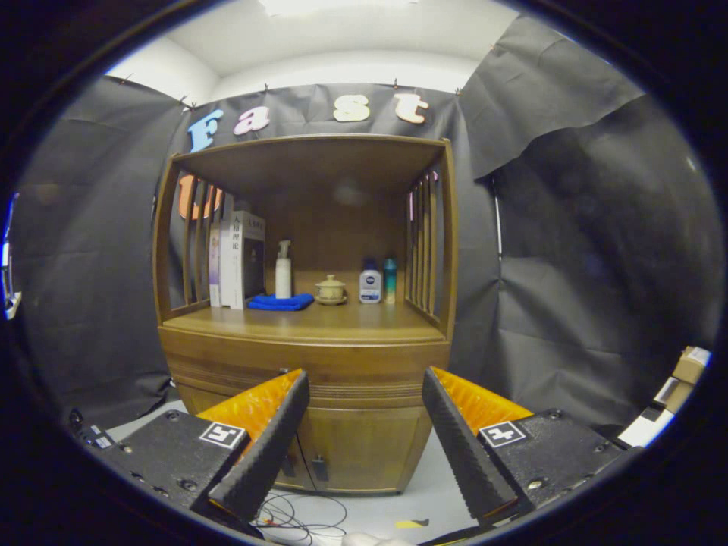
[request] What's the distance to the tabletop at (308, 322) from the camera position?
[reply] It's about 475 mm away.
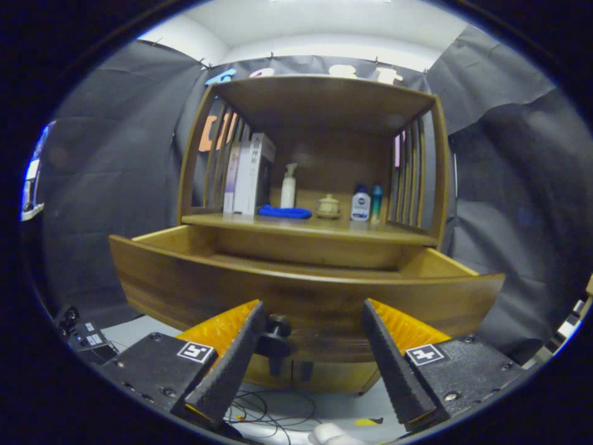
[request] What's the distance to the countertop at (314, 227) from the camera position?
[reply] It's about 388 mm away.
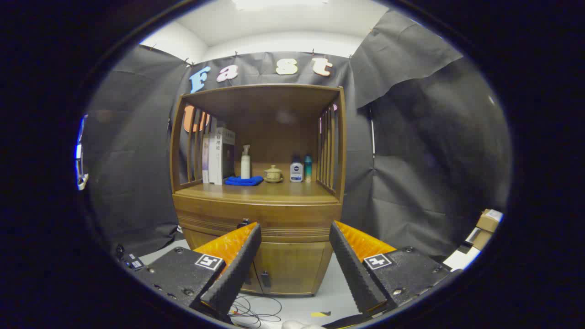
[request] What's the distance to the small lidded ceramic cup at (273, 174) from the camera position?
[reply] It's about 655 mm away.
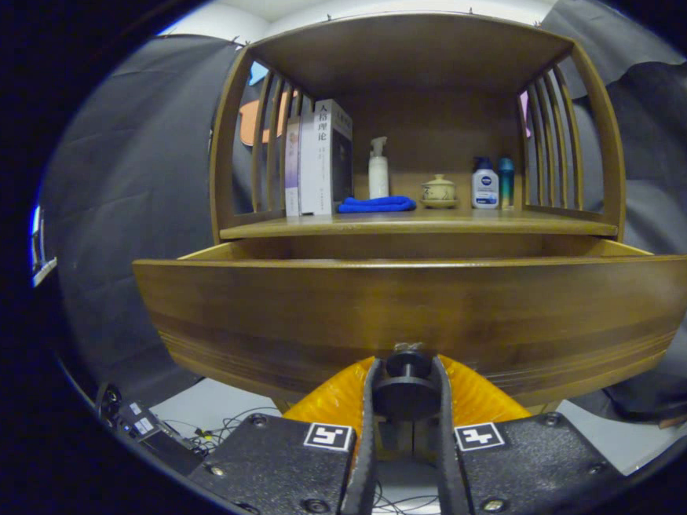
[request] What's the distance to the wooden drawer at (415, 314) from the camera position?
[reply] It's about 131 mm away.
